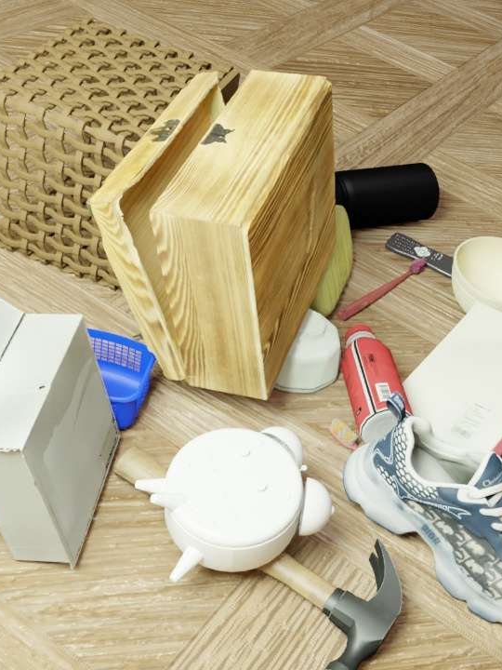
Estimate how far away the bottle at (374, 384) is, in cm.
97.5
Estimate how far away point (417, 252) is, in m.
1.228
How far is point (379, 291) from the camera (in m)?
1.143
